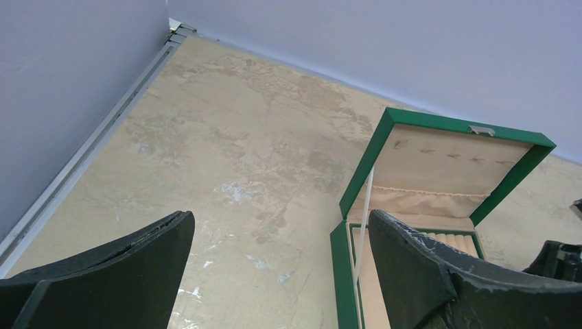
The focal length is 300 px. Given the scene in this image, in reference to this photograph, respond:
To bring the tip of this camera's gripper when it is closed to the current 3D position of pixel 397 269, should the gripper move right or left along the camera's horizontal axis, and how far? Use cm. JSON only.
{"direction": "right", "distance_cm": 4.5}

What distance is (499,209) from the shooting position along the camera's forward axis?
587 mm

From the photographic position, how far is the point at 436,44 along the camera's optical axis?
0.603 metres

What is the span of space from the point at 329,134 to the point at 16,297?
0.553 metres

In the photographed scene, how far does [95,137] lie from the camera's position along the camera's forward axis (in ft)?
1.564

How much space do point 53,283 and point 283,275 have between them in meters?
0.379

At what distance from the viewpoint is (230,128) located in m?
0.537

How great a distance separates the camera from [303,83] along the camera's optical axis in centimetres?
65.3

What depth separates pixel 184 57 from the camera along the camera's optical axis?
612 millimetres

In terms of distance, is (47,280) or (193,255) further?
(193,255)

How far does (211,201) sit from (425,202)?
0.320 metres

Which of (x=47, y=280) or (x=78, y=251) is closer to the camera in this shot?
(x=47, y=280)

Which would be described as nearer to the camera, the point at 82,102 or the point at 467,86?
the point at 82,102

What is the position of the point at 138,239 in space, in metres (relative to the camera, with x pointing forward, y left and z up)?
(0.100, 0.053, -0.025)

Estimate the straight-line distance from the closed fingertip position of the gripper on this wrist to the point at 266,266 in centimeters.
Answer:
29.5

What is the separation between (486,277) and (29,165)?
0.531m

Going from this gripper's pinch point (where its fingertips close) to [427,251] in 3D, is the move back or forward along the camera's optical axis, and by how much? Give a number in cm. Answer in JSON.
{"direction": "back", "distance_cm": 5.8}

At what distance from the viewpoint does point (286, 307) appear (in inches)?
15.53

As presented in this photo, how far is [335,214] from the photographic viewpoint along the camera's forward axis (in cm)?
49.0

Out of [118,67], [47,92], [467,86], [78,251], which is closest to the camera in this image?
[78,251]

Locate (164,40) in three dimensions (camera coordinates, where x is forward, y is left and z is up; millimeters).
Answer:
(662, 296, 288)

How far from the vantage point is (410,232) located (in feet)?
0.355

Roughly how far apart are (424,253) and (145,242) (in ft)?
0.297

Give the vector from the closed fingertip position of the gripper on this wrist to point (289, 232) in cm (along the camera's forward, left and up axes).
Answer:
(30.5, 0.2, -7.6)

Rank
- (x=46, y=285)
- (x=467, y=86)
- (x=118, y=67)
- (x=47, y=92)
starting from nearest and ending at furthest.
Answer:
(x=46, y=285) < (x=47, y=92) < (x=118, y=67) < (x=467, y=86)

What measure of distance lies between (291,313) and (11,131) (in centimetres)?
42.4

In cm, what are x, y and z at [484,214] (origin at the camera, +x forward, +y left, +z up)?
(45.4, -29.3, -7.3)
